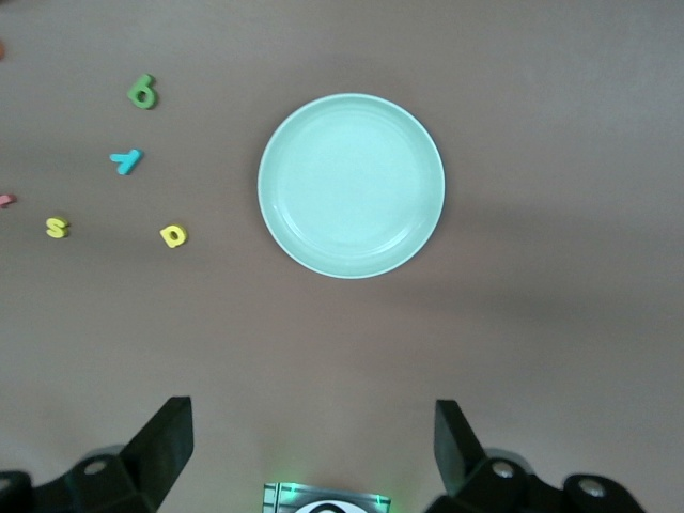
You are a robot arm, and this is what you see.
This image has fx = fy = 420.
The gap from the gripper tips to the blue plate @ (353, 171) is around 328 millimetres.
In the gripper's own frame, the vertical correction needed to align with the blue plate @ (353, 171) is 120 millimetres up.
